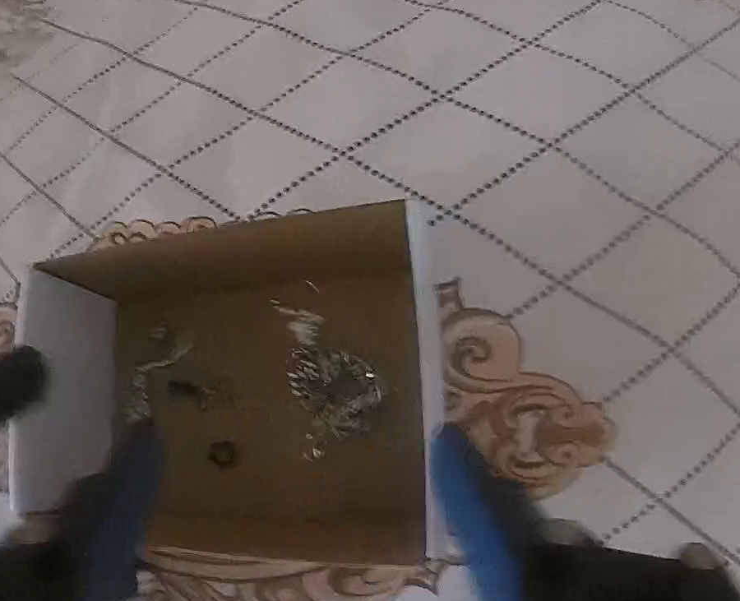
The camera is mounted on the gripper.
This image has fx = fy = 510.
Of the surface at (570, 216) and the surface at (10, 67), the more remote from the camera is the surface at (10, 67).
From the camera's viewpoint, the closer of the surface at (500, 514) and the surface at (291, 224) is the surface at (500, 514).
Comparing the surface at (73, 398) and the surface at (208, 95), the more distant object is the surface at (208, 95).
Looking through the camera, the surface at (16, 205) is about 29 cm away.
